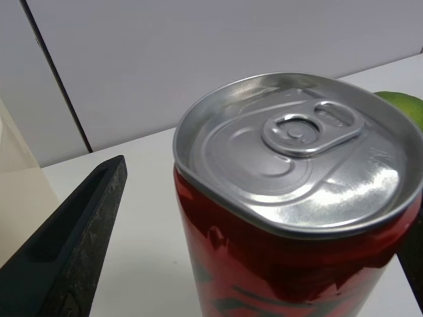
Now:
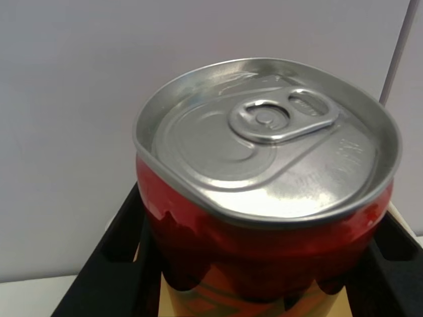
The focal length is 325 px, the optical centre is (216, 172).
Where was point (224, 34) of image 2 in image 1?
out of view
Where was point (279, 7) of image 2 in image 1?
out of view
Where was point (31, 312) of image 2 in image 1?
out of view
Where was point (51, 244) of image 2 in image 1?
out of view
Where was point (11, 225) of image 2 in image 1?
out of view
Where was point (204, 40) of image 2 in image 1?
out of view
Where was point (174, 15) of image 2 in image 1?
out of view
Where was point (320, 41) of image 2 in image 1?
out of view
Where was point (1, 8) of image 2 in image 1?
out of view
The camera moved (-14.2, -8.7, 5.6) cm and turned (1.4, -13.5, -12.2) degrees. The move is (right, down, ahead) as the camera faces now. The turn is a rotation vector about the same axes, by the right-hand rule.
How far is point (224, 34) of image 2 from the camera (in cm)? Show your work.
Match in image 1: out of view, so can't triangulate
Depth by eye ≈ 14.8 cm
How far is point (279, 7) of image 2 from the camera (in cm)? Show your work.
Match in image 1: out of view, so can't triangulate
Depth by eye ≈ 14.1 cm
